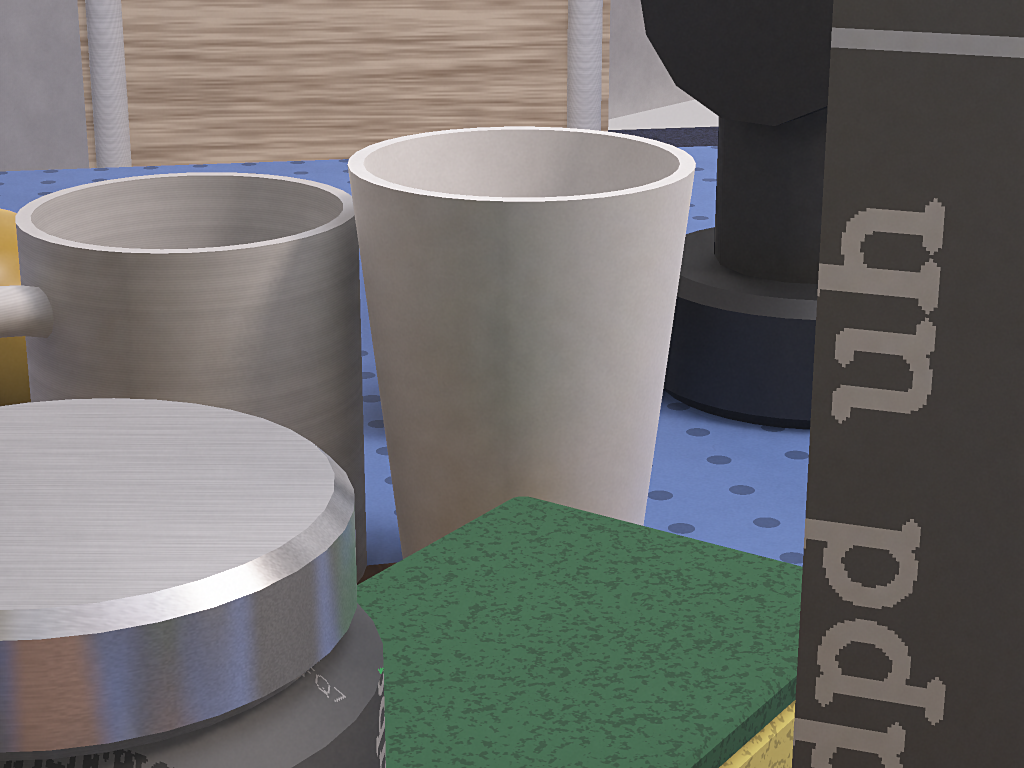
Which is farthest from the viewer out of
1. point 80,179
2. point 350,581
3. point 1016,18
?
point 80,179

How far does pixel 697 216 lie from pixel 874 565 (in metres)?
0.529

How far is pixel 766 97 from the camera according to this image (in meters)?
0.481

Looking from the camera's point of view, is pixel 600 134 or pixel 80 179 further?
pixel 80 179

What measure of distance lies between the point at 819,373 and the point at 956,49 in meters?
0.034

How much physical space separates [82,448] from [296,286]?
0.164m

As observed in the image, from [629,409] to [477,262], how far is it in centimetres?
4.4

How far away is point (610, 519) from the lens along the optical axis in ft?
1.111

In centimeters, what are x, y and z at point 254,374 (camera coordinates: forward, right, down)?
(36.9, -4.9, -0.2)

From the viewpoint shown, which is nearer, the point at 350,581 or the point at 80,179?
the point at 350,581

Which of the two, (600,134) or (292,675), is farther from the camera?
(600,134)

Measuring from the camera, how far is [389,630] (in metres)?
0.297

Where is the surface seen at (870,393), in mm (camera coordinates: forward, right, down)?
(190, 35, 1)

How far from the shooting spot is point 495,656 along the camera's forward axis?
0.289 metres

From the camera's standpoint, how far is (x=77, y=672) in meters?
0.170

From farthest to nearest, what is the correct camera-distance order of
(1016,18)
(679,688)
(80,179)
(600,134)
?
(80,179)
(600,134)
(679,688)
(1016,18)

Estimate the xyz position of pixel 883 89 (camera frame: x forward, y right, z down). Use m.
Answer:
(0.180, 0.035, -0.028)

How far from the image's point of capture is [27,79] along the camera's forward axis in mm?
3636

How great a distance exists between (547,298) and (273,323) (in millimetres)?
56

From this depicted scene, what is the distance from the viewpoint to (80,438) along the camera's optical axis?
21.0cm

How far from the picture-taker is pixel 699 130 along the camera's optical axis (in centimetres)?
486.2

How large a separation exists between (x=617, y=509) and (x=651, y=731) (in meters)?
0.111

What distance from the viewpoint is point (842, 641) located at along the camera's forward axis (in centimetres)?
19.9
